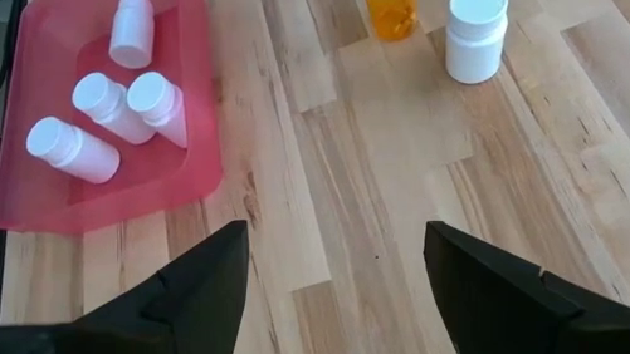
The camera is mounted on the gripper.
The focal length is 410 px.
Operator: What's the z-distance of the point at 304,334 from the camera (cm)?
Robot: 29.3 centimeters.
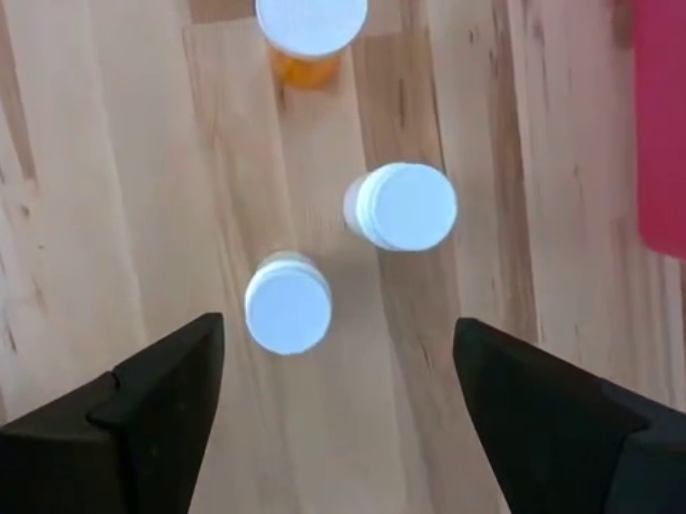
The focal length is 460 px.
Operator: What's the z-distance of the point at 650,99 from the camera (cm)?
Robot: 25.6 centimeters.
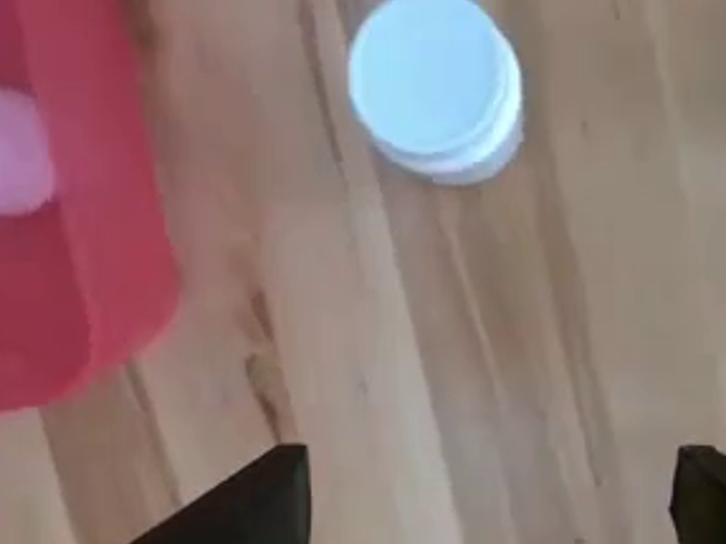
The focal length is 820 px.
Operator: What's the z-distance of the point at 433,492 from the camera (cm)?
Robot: 25.6 centimeters.
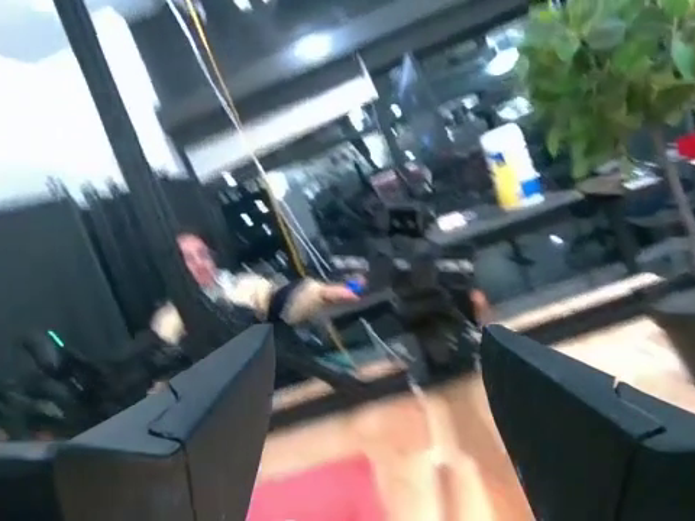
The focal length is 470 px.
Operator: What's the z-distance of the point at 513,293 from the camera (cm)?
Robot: 354.4 centimeters.
